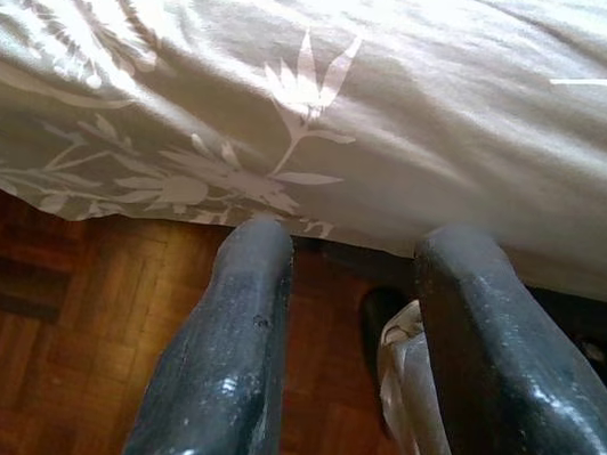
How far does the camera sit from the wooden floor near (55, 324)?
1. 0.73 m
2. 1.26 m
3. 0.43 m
1.
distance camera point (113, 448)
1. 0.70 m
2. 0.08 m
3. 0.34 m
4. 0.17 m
1.
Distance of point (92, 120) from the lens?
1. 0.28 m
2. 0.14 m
1.
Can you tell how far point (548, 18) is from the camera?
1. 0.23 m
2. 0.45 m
1.
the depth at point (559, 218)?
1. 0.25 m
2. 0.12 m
1.
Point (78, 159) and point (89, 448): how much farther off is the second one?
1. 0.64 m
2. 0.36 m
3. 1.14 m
2.
